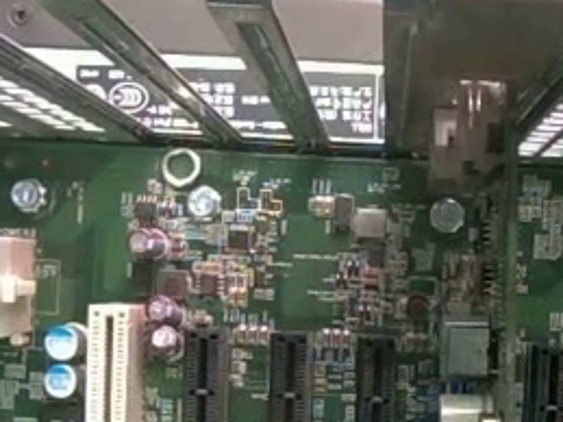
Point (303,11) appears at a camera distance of 0.110 m.
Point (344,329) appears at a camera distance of 0.206 m.
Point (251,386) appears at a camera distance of 0.207 m.
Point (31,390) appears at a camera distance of 0.213 m.
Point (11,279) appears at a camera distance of 0.200 m.
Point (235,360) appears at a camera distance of 0.208 m.
